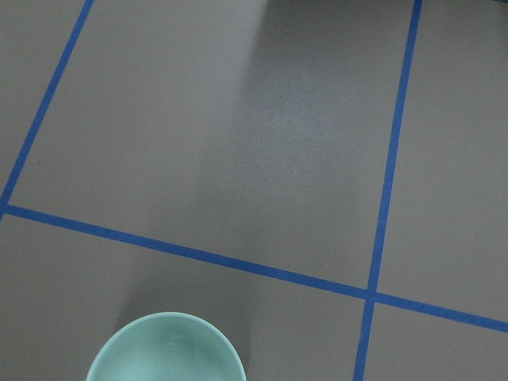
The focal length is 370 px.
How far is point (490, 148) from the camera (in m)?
0.422
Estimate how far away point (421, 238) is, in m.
0.395
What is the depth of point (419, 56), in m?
0.447
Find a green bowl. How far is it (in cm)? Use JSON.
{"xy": [164, 345], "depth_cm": 35.5}
